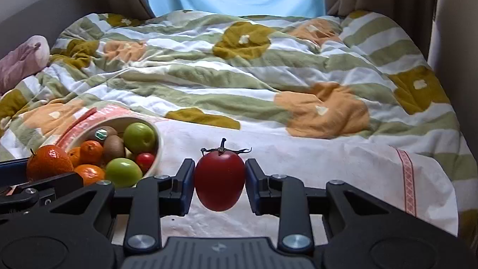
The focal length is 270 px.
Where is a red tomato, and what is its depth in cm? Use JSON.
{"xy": [220, 180], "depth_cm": 12.6}
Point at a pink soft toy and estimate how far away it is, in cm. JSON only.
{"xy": [19, 62], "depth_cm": 98.6}
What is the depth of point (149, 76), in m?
0.995
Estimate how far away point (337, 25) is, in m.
1.110
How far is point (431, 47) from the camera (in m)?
1.014
